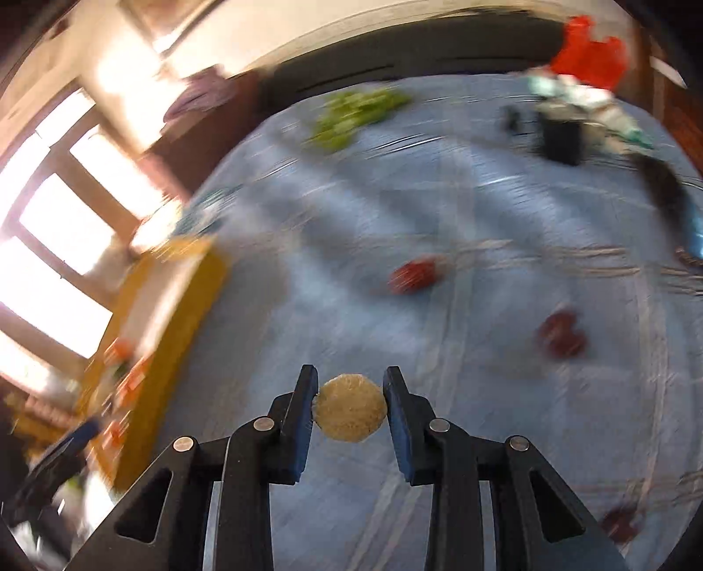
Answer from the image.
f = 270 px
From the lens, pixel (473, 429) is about 12.1 centimetres away.
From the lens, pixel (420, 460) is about 6.5 centimetres away.
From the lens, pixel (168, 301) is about 30.7 centimetres away.
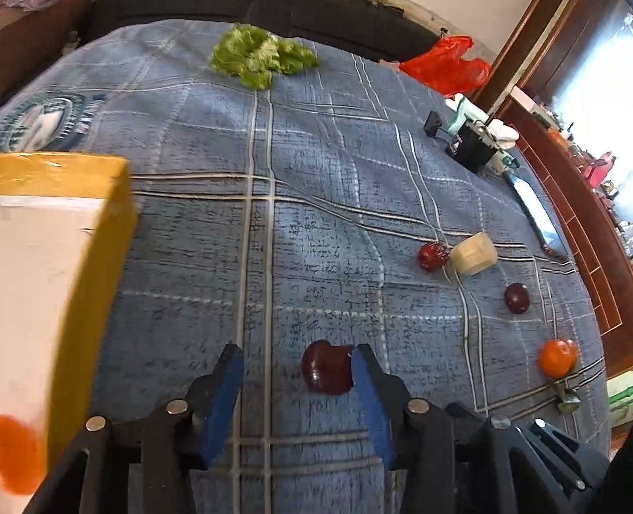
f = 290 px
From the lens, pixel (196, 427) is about 6.5 centimetres away.
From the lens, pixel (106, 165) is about 11.5 centimetres away.
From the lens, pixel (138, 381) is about 10.4 centimetres away.
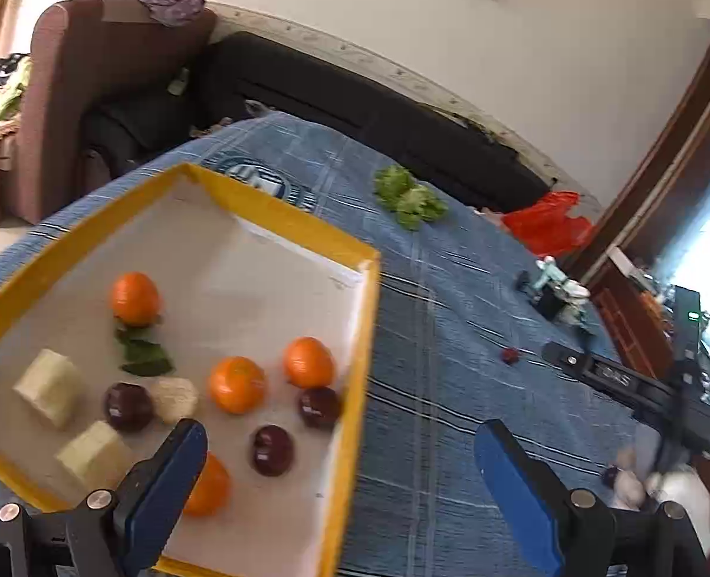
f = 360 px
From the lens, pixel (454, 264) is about 53.4 centimetres away.
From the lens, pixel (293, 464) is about 18.9 centimetres away.
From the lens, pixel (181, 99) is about 124.1 centimetres away.
